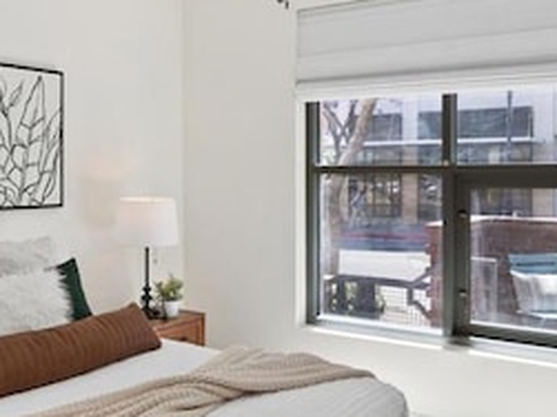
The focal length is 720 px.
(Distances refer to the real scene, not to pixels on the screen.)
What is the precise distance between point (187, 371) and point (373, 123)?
198cm

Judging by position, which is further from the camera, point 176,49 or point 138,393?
point 176,49

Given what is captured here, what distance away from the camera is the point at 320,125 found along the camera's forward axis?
4.36 meters

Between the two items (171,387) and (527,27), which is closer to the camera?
(171,387)

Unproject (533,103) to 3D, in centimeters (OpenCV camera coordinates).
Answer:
(126, -52, 368)

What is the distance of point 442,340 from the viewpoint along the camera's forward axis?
3.92m

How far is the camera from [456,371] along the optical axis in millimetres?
3764

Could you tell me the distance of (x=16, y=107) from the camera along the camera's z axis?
3.63 meters

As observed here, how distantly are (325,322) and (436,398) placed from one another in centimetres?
81

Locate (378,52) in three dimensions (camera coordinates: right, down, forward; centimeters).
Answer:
(53, -84, 395)

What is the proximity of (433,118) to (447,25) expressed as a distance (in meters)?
0.50

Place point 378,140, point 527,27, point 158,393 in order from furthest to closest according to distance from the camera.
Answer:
point 378,140, point 527,27, point 158,393

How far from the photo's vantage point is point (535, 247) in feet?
12.2

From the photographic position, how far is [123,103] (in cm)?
428

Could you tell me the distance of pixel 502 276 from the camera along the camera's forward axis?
3.81 meters

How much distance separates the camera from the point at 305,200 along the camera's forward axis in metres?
4.33

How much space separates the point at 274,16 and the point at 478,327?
83.2 inches

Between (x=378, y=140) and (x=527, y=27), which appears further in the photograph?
(x=378, y=140)

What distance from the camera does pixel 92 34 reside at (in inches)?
160

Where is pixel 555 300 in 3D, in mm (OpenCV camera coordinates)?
(1378, 461, 3683)

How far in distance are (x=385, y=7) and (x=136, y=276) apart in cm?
213

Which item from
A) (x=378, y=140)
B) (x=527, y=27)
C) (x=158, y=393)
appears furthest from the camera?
(x=378, y=140)

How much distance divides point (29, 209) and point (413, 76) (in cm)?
212
